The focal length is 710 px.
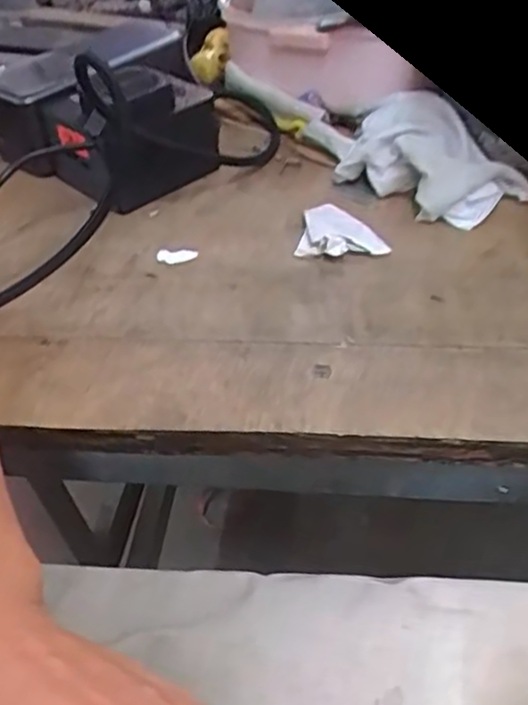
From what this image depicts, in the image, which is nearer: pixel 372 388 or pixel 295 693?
pixel 295 693

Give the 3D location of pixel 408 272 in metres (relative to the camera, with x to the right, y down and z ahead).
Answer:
(0.070, -0.038, 0.349)

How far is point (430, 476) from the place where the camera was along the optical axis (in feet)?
1.010

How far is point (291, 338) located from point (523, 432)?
103mm

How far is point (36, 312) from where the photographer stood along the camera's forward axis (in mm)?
336

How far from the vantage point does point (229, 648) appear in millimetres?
236

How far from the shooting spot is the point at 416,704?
0.719 feet

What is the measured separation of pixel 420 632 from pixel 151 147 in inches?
10.44

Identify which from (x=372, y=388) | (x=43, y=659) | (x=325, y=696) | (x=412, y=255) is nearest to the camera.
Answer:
(x=43, y=659)

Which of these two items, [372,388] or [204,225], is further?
[204,225]

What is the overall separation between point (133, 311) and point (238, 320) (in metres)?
0.051

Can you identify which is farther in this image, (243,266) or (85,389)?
(243,266)

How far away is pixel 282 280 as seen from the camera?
350mm

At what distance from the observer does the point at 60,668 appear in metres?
0.174

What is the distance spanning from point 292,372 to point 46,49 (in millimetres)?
354

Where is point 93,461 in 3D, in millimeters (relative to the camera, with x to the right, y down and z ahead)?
(-76, 49, 316)

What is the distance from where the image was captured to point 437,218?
368 millimetres

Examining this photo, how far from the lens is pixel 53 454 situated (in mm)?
303

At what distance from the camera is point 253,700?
8.68 inches

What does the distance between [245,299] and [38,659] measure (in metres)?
0.198

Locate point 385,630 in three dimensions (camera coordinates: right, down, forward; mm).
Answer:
(41, 94, 238)

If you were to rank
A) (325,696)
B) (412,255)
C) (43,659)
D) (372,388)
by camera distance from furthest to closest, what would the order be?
1. (412,255)
2. (372,388)
3. (325,696)
4. (43,659)

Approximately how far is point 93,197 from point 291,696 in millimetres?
296
